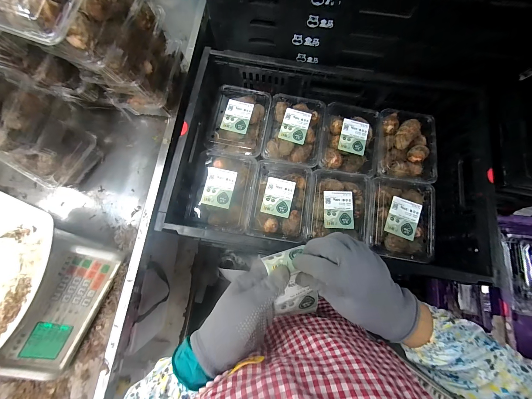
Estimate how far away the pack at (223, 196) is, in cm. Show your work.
Edges: (230, 154), (215, 229)
True size ~ 16.3 cm
Size in pixels = sqrt((230 - 215)**2 + (229 - 154)**2) = 76 px
Focal length ~ 230 px
Depth = focal length * true size / size in pixels = 230 * 16.3 / 76 = 49.3 cm
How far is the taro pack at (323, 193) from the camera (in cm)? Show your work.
Edges: (323, 169), (323, 236)
True size ~ 14.7 cm
Size in pixels = 236 - 169 = 67 px
Depth = focal length * true size / size in pixels = 230 * 14.7 / 67 = 50.5 cm
